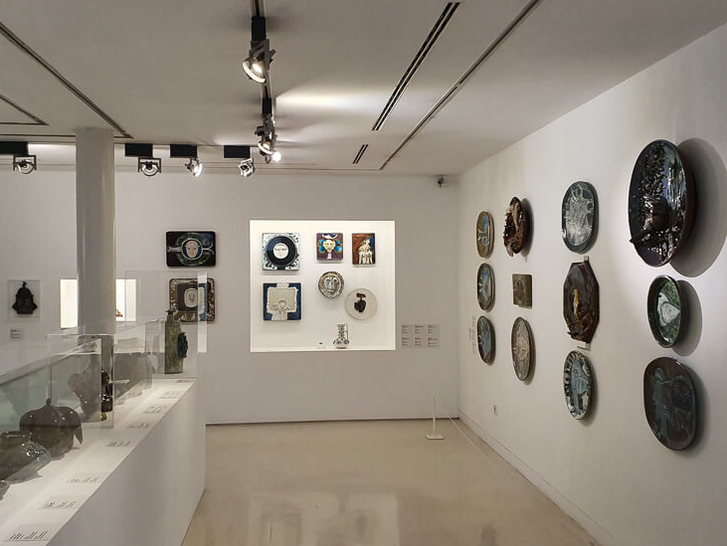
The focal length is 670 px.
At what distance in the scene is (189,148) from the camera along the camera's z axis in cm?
592

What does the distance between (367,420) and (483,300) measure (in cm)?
211

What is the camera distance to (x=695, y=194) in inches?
133

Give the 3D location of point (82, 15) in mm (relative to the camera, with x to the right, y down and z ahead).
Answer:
(-1220, -1117, 2872)

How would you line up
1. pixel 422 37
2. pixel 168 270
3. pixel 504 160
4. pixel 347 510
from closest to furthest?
pixel 422 37 < pixel 347 510 < pixel 504 160 < pixel 168 270

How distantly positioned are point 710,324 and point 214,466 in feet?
14.3

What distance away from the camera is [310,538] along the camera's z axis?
14.5 feet

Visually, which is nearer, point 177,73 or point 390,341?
point 177,73

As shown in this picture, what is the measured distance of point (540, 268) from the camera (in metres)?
5.46

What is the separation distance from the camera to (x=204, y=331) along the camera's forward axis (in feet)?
21.2

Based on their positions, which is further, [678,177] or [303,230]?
[303,230]

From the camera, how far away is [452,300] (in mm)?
8106

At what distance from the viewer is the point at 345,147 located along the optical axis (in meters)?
6.15

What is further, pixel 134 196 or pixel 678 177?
pixel 134 196

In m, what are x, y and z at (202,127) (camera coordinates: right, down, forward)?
(-1.26, -1.13, 5.21)

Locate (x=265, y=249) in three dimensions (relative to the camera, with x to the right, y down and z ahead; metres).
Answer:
(-1.20, -0.29, 8.12)

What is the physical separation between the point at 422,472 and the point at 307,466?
3.38ft

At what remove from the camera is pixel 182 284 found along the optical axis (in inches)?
286

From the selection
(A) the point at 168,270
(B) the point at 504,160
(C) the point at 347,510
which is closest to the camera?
(C) the point at 347,510

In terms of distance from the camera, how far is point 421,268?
805 centimetres

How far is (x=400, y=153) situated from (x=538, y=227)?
1632 millimetres

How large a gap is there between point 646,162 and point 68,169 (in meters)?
5.98

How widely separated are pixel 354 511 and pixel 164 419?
1.78 m
